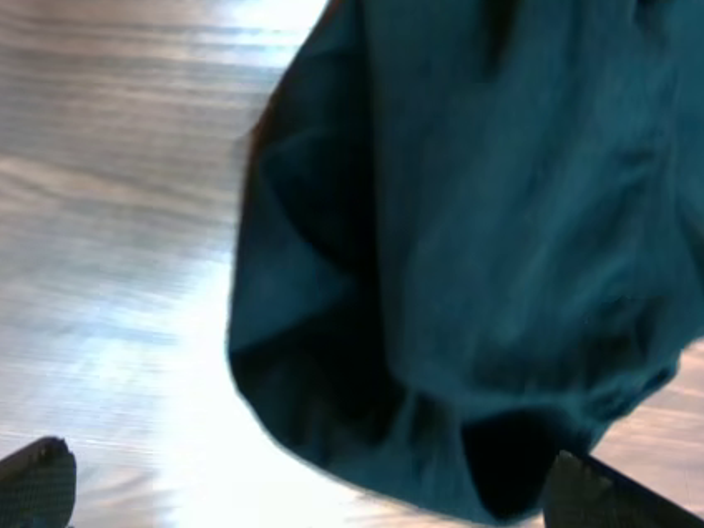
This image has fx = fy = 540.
In the gripper's forward direction, the gap from the tips to the dark cloth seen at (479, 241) measures 82 millimeters.
The side-to-side move that centers the gripper on the dark cloth is 50 millimeters right.
